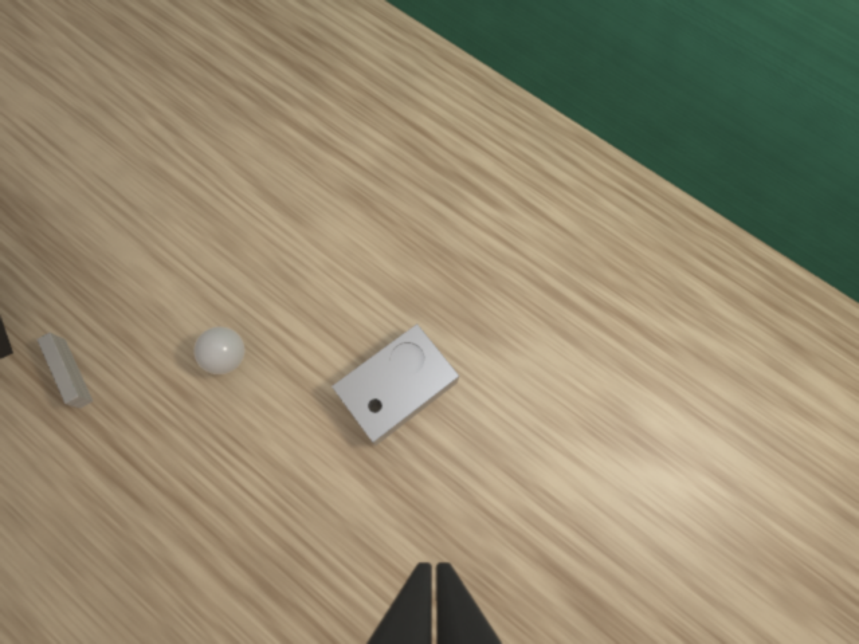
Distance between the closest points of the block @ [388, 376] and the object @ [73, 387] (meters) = 0.202 metres
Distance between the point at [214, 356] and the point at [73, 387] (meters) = 0.118 metres
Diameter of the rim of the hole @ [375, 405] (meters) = 0.012 metres
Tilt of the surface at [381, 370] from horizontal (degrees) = 0°
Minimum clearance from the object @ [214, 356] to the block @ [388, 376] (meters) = 0.081 metres
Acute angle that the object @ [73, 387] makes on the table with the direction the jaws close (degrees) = 58°
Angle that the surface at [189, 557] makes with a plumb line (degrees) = 90°
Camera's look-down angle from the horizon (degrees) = 72°
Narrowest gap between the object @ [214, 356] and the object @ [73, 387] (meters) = 0.094 metres
